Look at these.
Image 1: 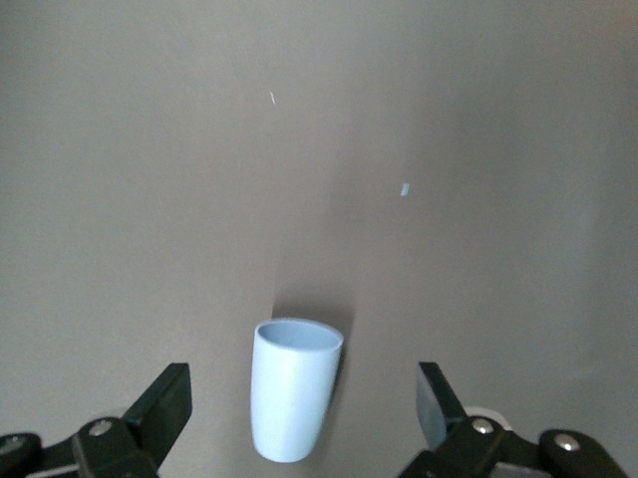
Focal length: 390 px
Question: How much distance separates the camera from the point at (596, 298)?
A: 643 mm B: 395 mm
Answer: B

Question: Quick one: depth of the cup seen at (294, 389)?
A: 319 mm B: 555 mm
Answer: A

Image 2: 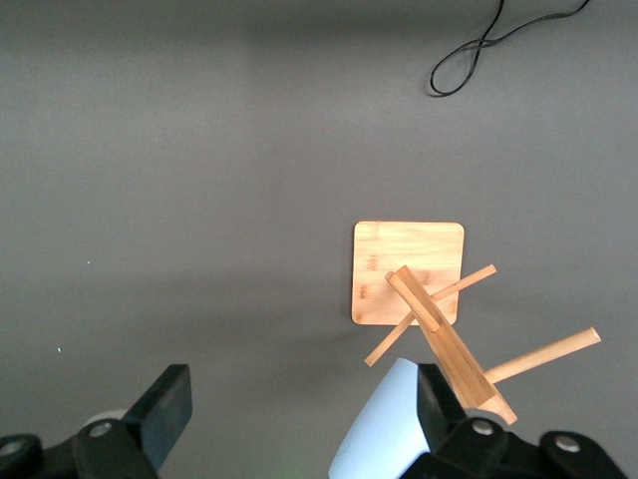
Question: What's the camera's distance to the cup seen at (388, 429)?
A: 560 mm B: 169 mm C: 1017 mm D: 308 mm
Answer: D

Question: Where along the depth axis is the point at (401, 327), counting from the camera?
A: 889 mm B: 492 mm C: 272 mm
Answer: B

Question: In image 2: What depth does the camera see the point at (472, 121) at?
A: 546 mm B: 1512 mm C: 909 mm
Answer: A

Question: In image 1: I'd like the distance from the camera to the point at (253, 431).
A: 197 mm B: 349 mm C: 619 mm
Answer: B

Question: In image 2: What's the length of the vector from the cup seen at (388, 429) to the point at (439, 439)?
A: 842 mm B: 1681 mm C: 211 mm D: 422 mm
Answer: C

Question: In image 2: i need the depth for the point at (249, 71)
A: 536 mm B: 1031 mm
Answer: A

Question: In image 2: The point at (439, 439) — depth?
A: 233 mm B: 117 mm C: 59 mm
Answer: B

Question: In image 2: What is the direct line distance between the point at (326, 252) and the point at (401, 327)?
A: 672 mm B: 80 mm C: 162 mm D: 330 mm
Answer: C

